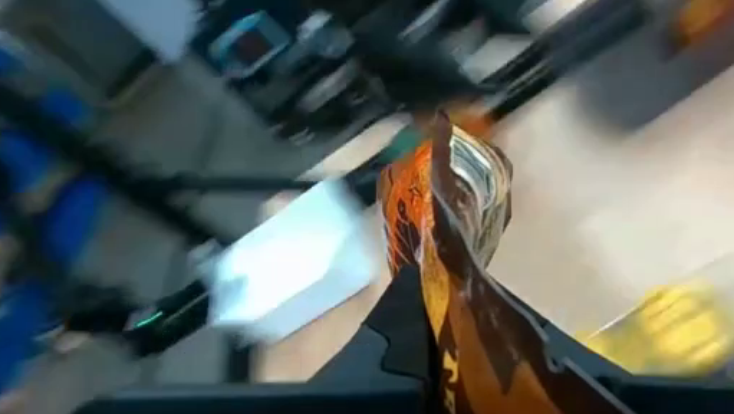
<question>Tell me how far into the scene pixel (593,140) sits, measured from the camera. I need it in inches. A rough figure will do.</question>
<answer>19 in</answer>
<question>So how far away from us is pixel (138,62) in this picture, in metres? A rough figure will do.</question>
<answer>4.44 m</answer>
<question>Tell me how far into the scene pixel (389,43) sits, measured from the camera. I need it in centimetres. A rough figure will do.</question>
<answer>25 cm</answer>
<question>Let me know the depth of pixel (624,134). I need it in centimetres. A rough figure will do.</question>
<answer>46 cm</answer>
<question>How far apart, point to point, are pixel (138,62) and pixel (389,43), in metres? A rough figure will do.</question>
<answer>4.87 m</answer>
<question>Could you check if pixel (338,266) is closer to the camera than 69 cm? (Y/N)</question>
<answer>Y</answer>
